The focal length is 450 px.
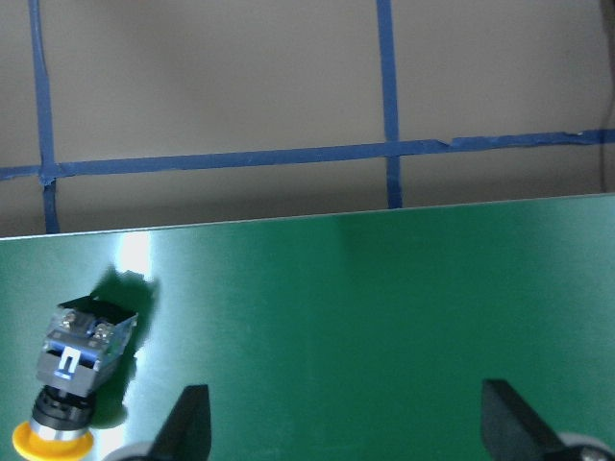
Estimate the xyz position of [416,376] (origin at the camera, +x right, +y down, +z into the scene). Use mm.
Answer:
(60, 82, 251)

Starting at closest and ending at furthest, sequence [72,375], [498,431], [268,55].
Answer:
1. [498,431]
2. [72,375]
3. [268,55]

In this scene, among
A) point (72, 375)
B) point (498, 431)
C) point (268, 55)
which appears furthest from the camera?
point (268, 55)

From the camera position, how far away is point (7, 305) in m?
0.253

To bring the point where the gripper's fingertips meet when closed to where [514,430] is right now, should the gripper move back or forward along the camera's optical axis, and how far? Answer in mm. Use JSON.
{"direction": "back", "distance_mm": 40}

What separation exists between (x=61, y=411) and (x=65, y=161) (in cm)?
17.1

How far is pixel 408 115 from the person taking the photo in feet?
1.022

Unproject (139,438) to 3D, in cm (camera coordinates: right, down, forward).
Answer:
(-9.7, 11.9, 25.5)

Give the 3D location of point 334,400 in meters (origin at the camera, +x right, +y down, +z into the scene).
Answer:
(0.014, 0.096, 0.252)

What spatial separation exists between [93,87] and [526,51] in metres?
0.302

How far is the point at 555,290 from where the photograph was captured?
0.815ft

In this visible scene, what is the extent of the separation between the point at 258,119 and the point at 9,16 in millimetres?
189

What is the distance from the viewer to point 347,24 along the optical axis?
30.8 centimetres

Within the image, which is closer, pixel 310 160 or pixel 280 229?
pixel 280 229

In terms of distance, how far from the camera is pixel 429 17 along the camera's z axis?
1.007ft

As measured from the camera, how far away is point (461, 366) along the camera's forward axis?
0.822 feet

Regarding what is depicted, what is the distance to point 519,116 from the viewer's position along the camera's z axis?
0.310m

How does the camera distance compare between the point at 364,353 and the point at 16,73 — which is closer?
the point at 364,353

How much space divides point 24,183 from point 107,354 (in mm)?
159

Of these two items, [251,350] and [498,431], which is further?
[251,350]

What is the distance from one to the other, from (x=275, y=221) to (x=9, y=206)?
209 millimetres

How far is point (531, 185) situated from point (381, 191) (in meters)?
0.106

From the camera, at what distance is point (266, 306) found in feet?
0.825

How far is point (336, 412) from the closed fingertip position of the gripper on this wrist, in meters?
0.103

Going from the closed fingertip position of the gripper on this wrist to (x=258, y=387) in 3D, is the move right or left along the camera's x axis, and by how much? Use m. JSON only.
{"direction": "left", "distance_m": 0.040}

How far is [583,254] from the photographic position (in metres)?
0.247

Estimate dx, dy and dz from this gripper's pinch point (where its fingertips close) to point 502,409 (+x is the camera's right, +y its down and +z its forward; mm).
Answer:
(44, -6, -31)
